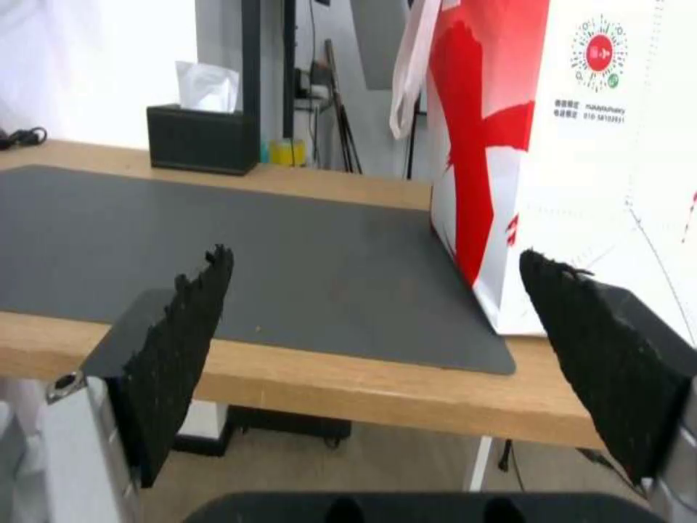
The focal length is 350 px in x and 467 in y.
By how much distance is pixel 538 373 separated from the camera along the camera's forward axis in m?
0.308

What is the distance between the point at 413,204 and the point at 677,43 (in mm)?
428

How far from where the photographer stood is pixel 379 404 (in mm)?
278

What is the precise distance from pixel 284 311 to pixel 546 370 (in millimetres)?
243

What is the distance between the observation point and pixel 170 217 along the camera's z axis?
0.524m

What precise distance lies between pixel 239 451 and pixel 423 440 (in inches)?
28.36

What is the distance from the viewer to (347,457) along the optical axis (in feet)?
4.404

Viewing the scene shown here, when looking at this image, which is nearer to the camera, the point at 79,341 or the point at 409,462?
the point at 79,341

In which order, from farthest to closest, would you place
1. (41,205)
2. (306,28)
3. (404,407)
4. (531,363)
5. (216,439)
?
(306,28)
(216,439)
(41,205)
(531,363)
(404,407)

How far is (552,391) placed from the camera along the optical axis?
0.958ft

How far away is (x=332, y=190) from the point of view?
72.1 cm

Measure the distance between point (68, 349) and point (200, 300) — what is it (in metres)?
0.265

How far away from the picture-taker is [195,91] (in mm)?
755

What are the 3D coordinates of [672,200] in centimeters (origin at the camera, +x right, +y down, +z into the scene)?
(27.5, -4.0, 30.2)

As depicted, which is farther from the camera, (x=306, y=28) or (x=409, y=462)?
(x=306, y=28)

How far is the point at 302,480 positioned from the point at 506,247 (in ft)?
3.757

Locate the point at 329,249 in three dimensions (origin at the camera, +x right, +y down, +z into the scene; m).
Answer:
(-0.030, -0.012, 0.479)

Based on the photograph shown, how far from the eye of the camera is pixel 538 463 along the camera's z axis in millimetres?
1369

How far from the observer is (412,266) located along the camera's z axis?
0.453 meters

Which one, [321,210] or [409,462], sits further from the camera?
[409,462]

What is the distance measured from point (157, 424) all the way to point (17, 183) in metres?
0.738

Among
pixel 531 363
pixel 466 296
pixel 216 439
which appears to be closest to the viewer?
pixel 531 363

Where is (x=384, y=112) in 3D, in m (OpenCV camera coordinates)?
(0.275, -0.957, 3.032)
